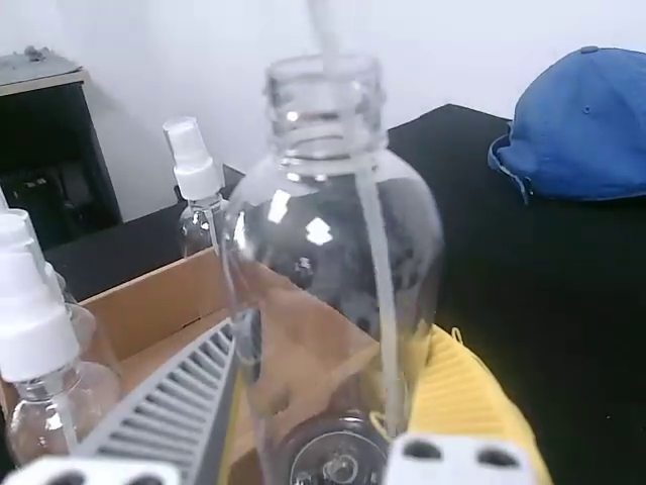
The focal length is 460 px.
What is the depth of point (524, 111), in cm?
49.4
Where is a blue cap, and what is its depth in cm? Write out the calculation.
Location: (575, 141)
Edge pixels: (567, 55), (567, 198)
Size in pixels = 198 - 55 = 143 px
Real size ~ 15.1 cm
Depth = focal length * real size / size in pixels = 460 * 15.1 / 143 = 48.6 cm
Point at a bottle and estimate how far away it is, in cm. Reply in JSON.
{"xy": [335, 239], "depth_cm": 8.5}
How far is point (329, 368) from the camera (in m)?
0.094
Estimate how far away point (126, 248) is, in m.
0.459
